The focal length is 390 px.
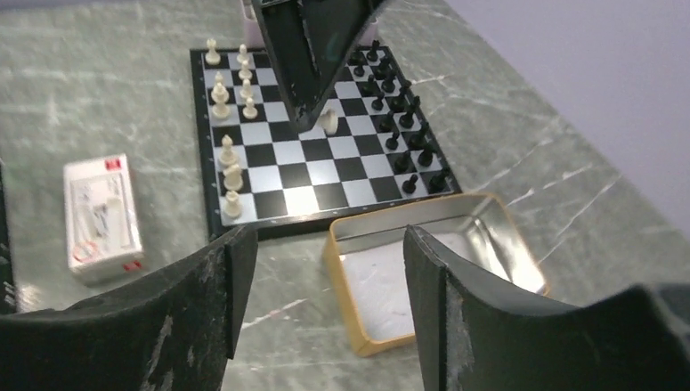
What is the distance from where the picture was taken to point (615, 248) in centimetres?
47.0

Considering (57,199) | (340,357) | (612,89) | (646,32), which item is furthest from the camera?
(612,89)

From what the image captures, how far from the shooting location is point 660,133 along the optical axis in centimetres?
49.6

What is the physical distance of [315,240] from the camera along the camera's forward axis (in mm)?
396

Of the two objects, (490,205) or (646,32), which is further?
(646,32)

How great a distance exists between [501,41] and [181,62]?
20.30 inches

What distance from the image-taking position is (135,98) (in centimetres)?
45.2

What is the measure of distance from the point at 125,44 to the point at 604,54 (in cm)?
64.8

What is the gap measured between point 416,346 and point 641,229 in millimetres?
358

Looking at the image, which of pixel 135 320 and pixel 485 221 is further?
pixel 485 221

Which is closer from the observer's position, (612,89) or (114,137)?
(114,137)

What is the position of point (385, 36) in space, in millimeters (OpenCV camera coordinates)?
(66, -258, 619)

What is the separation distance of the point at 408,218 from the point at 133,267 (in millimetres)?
259

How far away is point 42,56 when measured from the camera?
18.05 inches

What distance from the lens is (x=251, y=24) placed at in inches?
19.63

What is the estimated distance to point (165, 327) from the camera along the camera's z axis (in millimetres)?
75

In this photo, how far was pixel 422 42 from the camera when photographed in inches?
24.85

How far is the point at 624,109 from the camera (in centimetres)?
52.3

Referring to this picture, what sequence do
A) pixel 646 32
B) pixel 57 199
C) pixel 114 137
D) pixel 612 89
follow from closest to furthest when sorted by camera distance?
pixel 57 199 < pixel 114 137 < pixel 646 32 < pixel 612 89

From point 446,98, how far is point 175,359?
545 mm

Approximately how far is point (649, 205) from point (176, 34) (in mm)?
690

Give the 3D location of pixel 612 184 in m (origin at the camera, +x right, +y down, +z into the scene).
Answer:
(0.371, -0.015, 0.531)

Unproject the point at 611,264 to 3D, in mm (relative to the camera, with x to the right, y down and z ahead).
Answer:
(314, 82, 454)
